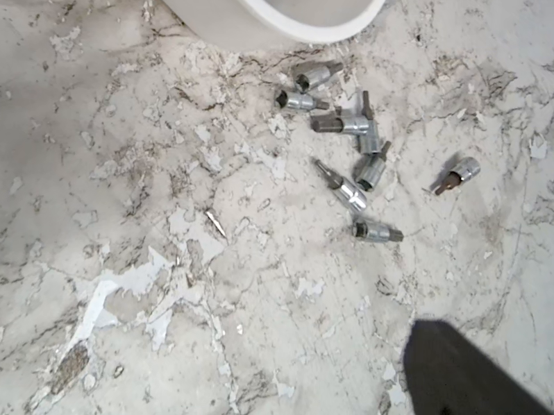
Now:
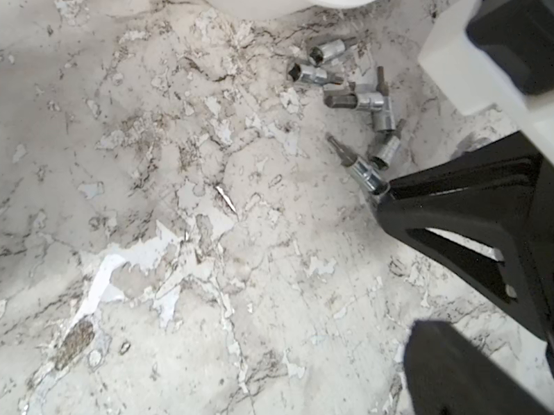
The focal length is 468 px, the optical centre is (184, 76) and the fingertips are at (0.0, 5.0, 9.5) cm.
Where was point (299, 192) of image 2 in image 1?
[287, 215]
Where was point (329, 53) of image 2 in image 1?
[315, 80]
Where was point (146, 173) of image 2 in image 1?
[138, 200]
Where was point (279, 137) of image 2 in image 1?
[267, 161]
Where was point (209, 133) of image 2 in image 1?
[199, 160]
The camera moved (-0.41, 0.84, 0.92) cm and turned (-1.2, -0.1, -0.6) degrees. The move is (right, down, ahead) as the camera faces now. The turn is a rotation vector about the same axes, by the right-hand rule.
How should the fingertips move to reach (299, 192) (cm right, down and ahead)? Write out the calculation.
Match in image 1: (287, 215)
Lens distortion: small, but non-square pixels can throw off triangulation
Depth by eye ≈ 22.6 cm
Right of the camera ≈ 5.5 cm
Down from the camera ≈ 5.2 cm
From the fingertips = (right, down, depth) - fingertips = (5.5, 5.2, 22.6) - (0.0, 5.0, 9.5) = (5.5, 0.2, 13.1) cm
If I closed now, would that point be between the fingertips? no
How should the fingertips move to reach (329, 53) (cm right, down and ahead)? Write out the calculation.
Match in image 1: (315, 80)
Lens distortion: small, but non-square pixels can throw off triangulation
Depth by eye ≈ 23.8 cm
Right of the camera = (x - centre x) · depth / focal length = (329 - 184) · 23.8 / 468 = 7.4 cm
Down from the camera = (y - centre y) · depth / focal length = (53 - 76) · 23.8 / 468 = -1.2 cm
From the fingertips = (right, down, depth) - fingertips = (7.4, -1.2, 23.8) - (0.0, 5.0, 9.5) = (7.4, -6.2, 14.3) cm
If I closed now, would that point be between the fingertips? no
